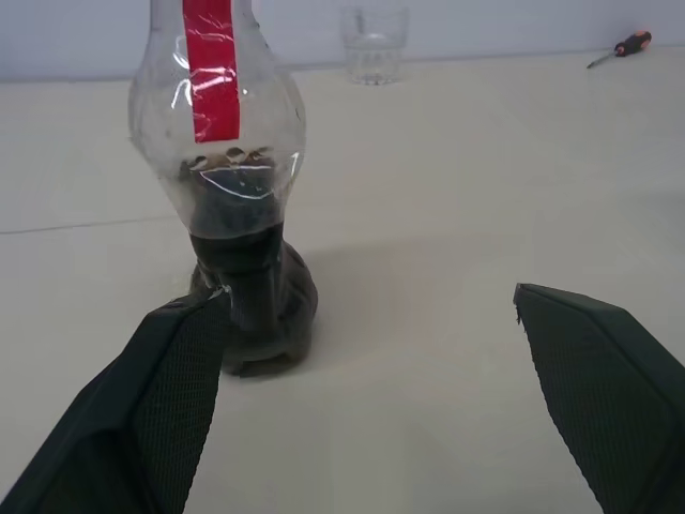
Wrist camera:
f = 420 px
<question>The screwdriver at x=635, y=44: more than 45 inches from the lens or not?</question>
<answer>no</answer>
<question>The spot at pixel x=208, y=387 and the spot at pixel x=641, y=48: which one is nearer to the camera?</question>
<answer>That would be the spot at pixel x=208, y=387.</answer>
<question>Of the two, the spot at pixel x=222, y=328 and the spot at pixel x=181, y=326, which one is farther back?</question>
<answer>I think the spot at pixel x=222, y=328.</answer>
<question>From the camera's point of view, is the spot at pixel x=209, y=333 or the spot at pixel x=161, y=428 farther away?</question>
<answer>The spot at pixel x=209, y=333 is more distant.</answer>
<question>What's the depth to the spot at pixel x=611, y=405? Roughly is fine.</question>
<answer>Roughly 3 inches from the viewpoint.</answer>
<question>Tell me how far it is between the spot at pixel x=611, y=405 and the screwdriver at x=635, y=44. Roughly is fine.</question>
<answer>About 27 inches.</answer>
